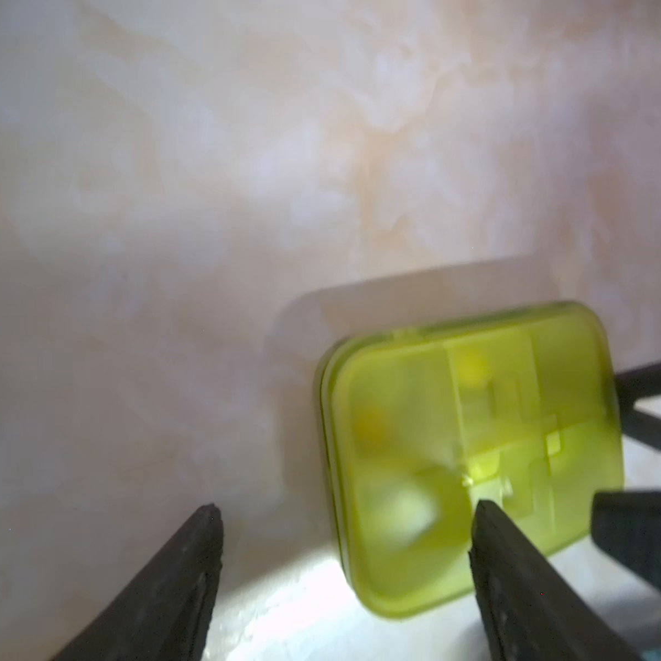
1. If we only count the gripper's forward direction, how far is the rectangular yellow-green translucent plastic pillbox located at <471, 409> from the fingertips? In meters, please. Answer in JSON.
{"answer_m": 0.021}
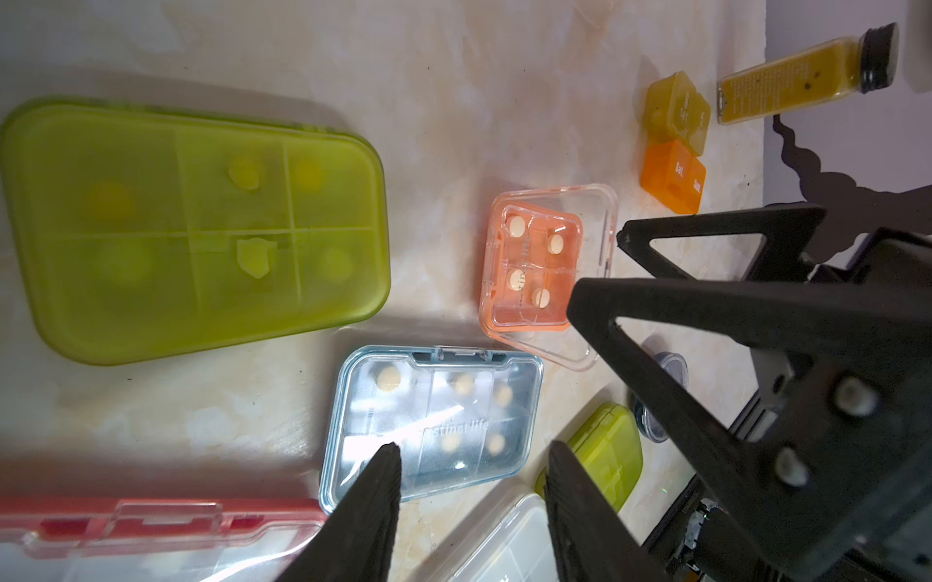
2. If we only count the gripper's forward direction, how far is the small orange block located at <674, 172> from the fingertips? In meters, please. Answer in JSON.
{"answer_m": 0.202}
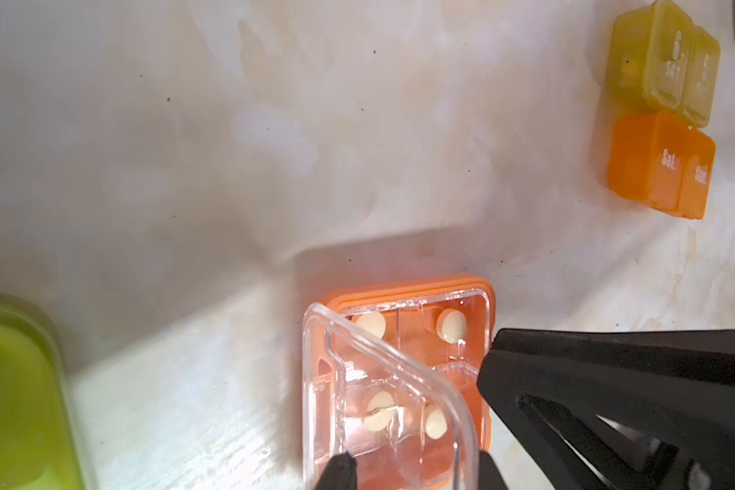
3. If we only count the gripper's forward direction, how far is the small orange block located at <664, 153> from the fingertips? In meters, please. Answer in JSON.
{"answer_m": 0.142}
